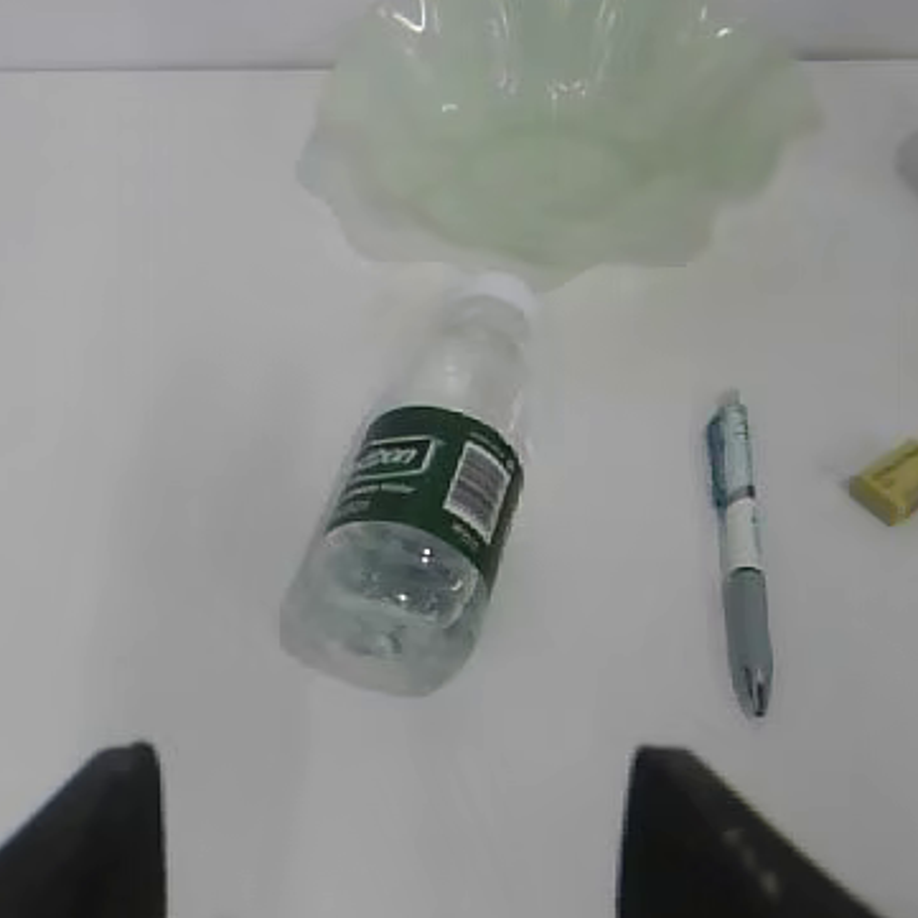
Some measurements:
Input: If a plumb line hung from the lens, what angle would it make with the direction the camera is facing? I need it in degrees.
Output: 44°
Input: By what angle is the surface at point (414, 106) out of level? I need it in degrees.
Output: 44°
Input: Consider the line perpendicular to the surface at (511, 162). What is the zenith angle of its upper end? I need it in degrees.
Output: 1°
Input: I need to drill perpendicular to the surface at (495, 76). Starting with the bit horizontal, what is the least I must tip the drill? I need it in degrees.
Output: 43°
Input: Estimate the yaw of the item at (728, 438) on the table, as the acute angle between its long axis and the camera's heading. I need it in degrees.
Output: 0°
